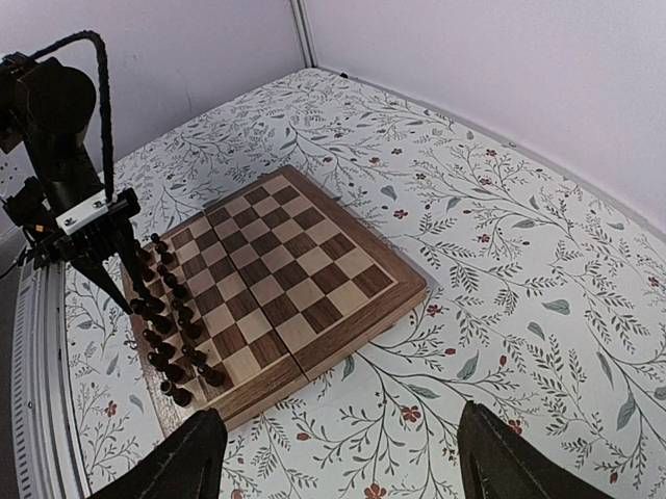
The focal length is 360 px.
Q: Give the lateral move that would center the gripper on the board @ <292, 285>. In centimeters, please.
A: Left by 4.3 centimeters.
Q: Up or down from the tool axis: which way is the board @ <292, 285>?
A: Down.
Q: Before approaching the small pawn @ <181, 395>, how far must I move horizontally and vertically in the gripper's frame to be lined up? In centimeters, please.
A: Left by 13.7 centimeters, then down by 15.1 centimeters.
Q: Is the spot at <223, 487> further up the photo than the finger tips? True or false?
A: False.
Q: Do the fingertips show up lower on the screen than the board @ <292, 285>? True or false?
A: True.
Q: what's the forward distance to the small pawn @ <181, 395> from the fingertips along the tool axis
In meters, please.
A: 0.133 meters.
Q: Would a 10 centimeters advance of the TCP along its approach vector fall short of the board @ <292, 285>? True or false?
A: True.
